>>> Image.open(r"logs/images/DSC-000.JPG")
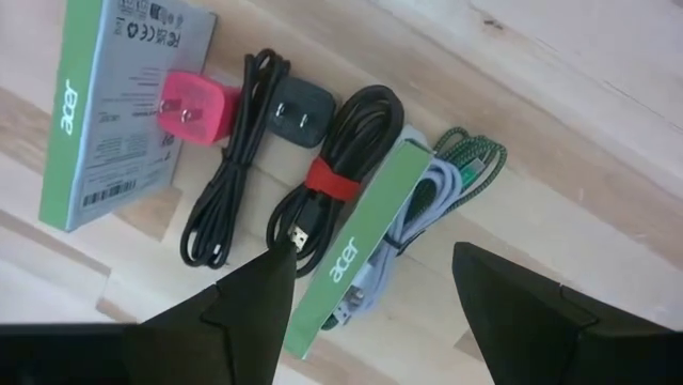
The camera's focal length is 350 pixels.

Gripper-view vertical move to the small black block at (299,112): Up
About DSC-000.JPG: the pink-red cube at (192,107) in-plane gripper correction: Left by 9.2 centimeters; up by 3.4 centimeters
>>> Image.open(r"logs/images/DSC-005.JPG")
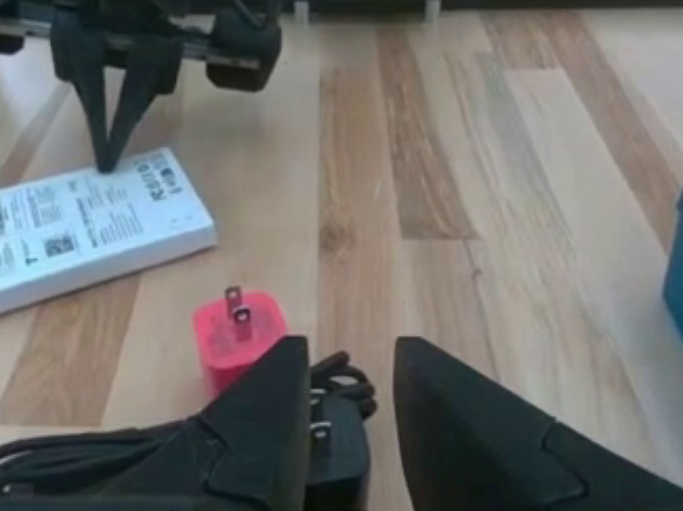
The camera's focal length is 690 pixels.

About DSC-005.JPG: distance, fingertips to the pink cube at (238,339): 15.4 centimeters
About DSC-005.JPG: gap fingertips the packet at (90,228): 26.7 centimeters
